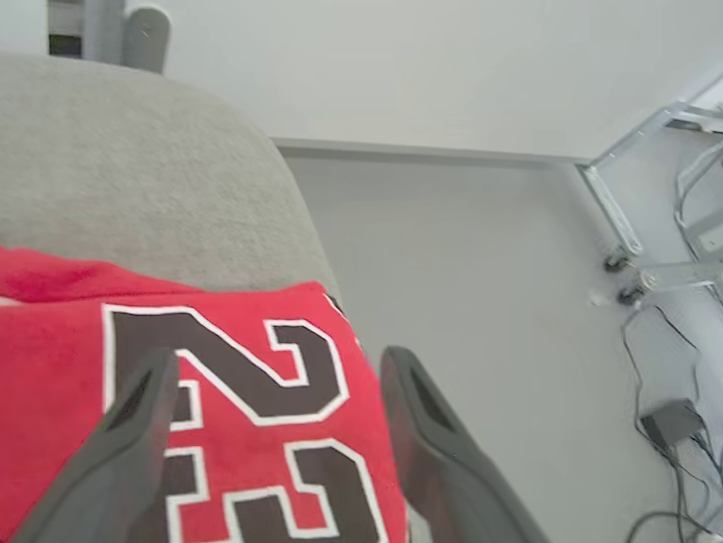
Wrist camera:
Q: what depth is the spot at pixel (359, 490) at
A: 180 mm
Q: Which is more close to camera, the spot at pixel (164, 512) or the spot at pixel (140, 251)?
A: the spot at pixel (164, 512)
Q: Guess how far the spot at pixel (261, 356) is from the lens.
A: 201 mm
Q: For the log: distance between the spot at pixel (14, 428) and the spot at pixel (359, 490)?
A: 120 mm
